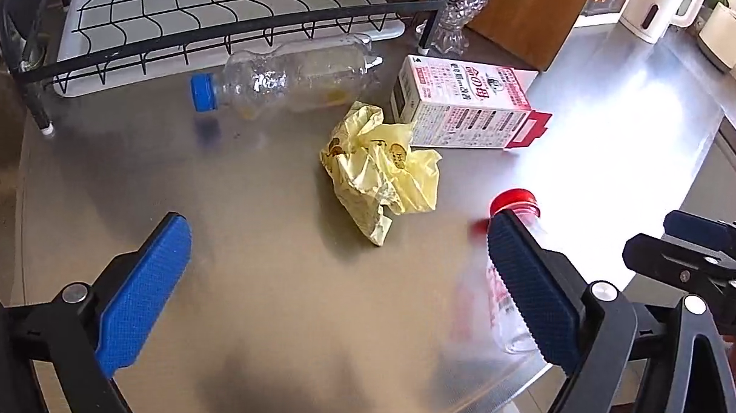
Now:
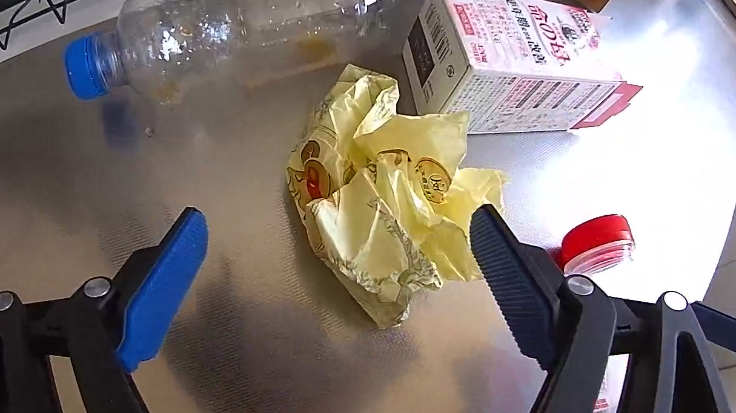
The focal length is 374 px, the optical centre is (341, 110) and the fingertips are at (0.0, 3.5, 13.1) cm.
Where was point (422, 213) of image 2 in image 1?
[390, 167]
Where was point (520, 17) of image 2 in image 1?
[458, 74]
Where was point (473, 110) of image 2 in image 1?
[428, 128]
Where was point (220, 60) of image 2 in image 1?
[280, 97]
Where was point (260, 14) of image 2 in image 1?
[307, 70]
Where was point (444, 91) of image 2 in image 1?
[409, 116]
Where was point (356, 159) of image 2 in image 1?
[358, 144]
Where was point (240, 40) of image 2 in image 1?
[295, 84]
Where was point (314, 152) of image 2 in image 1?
[336, 142]
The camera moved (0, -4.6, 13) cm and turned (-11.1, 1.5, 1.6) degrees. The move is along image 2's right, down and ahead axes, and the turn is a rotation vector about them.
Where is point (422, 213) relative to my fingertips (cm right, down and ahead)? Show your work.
Match in image 1: (390, 167)
Lens distortion: small
Corrected for the turn = (390, 167) rotated by (11.1, -1.5, -1.6) degrees = (380, 93)
Disparity in y = 93 - 213 = -120 px
Pixels from centre = 93 - 110 = -17 px
Depth = (focal length × move down - pixels from centre × move ahead) / disparity = (374 × (-4.6) - (-17) × 13) / (-120) = (-1720.4 - (-221)) / (-120) = -1499.4 / (-120) = 12.5 cm
Right of the camera ≈ 2.8 cm
Down from the camera ≈ 3.6 cm
Offset = (right, down, depth) - fingertips = (2.8, 3.6, 12.5) - (0.0, 3.5, 13.1) = (2.8, 0.1, -0.6) cm
Between the fingers? maybe
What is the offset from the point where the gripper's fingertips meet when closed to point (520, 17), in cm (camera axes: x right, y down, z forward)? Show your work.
Match in image 1: (458, 74)
Lens distortion: too large to triangulate
Estimated depth ≈ 17.0 cm
Right of the camera ≈ 9.1 cm
Down from the camera ≈ -4.7 cm
Offset = (right, down, depth) - fingertips = (9.1, -4.7, 17.0) - (0.0, 3.5, 13.1) = (9.1, -8.2, 3.9) cm
Between the fingers? no
